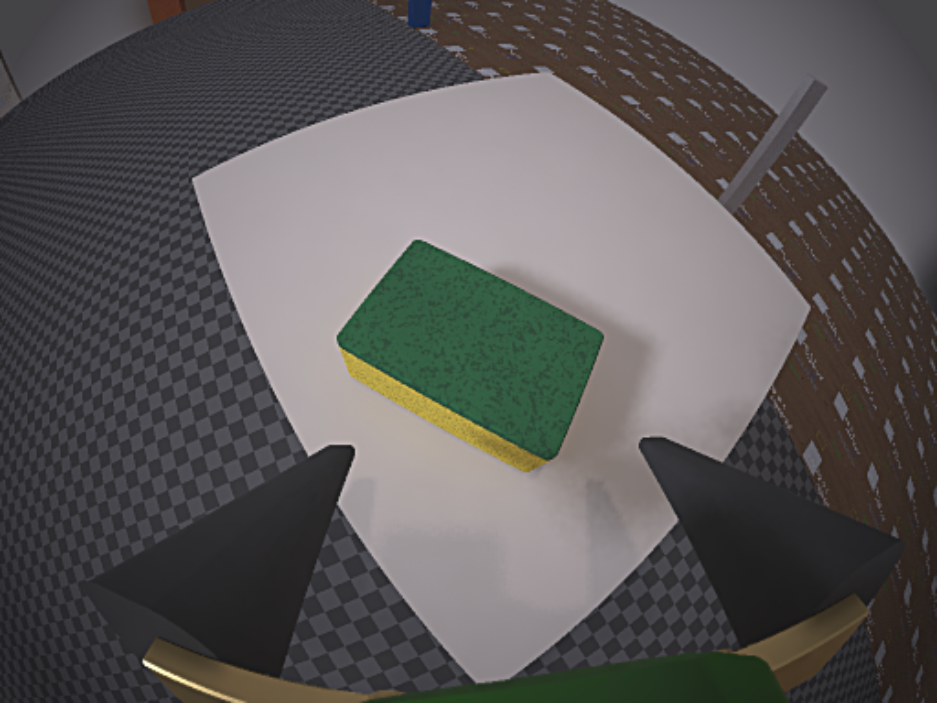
> Is the gripper going to be short of the sponge even after moving 2 centimeters in the direction it points? Return a boolean.
true
> sideways and vertical correction to aim the gripper at the sponge?
left 0.8 centimeters, then up 1.7 centimeters
> What's the spacing between the jaw tips and the point at (606, 577)?
~9.6 centimeters
> Operator check: the point at (754, 249) left or right of TCP?
right
